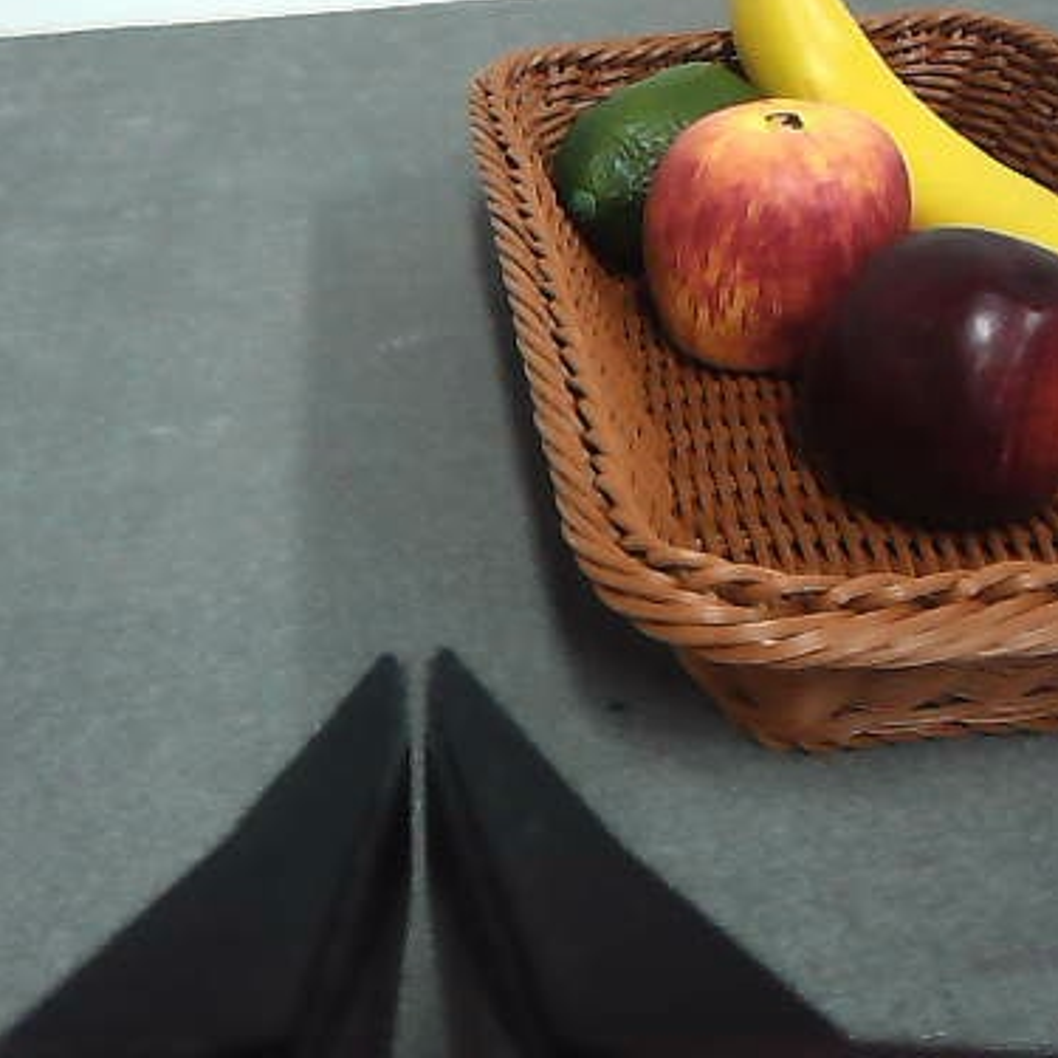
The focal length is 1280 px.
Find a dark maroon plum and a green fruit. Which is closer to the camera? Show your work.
Dark maroon plum: at (955, 376), depth ≈ 26.5 cm
Green fruit: at (641, 142), depth ≈ 38.2 cm
Compare the depths: 26.5 < 38.2
Closer: dark maroon plum
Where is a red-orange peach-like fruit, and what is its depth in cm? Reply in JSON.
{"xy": [768, 229], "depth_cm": 31.9}
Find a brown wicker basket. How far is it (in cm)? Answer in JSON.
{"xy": [850, 607], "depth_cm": 21.0}
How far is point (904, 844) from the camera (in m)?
0.240
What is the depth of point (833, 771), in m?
0.255
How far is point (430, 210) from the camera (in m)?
0.485
